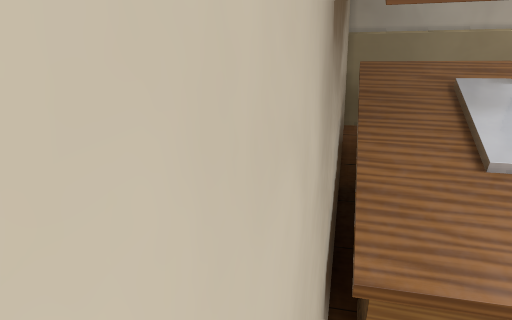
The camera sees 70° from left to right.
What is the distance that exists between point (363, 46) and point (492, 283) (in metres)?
2.239

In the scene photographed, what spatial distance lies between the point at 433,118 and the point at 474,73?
55.2cm

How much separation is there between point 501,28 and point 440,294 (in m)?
2.432

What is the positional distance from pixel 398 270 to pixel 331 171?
1.210 ft

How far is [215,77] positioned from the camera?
135mm

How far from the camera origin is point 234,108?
0.159 meters

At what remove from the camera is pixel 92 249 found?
74 mm

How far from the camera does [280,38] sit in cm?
24.9

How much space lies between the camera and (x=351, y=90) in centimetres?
315.0

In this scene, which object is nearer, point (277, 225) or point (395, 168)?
point (277, 225)

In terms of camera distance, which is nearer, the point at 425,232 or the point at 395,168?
the point at 425,232

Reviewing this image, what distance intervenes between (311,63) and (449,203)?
1.093m

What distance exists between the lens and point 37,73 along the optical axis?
59 millimetres

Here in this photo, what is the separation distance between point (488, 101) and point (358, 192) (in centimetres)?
85.1

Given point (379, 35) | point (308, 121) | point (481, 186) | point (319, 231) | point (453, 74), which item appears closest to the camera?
point (308, 121)

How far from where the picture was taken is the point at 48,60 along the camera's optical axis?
0.060 metres

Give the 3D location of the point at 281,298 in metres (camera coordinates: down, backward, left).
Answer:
(0.123, -0.323, -0.023)

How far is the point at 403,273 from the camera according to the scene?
1.102m

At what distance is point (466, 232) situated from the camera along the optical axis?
1.195m

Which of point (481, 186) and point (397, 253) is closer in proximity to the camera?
point (397, 253)

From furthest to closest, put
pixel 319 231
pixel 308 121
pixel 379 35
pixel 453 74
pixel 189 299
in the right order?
pixel 379 35 > pixel 453 74 > pixel 319 231 > pixel 308 121 > pixel 189 299

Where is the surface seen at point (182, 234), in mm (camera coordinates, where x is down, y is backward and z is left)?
(24, -115, 23)

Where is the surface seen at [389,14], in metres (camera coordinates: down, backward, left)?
(-1.097, -2.751, -1.007)
